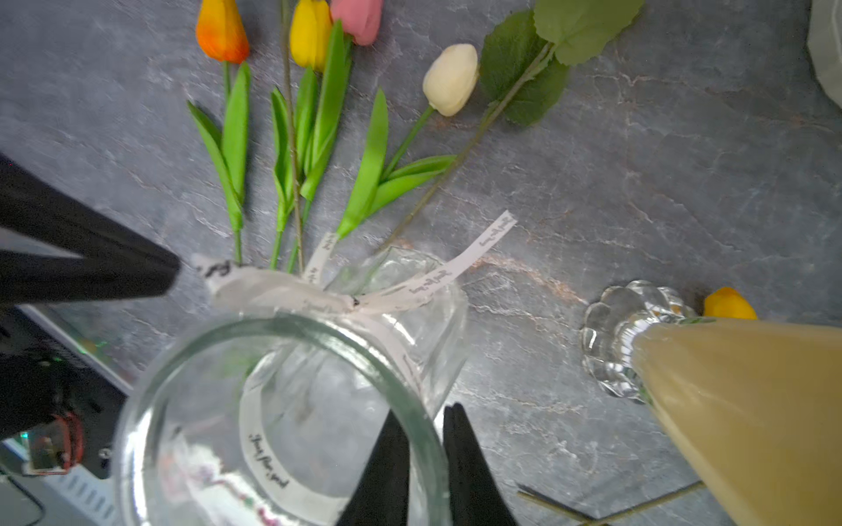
Suppose a check flags an error unless the orange flower near 220,31 sits left of the gripper from the camera's view. Would the check pass?
A) yes B) no
Answer: A
To hold on to the orange flower near 220,31 for as long as possible while panning, which way should the camera go, right or left?
A) right B) left
Answer: B
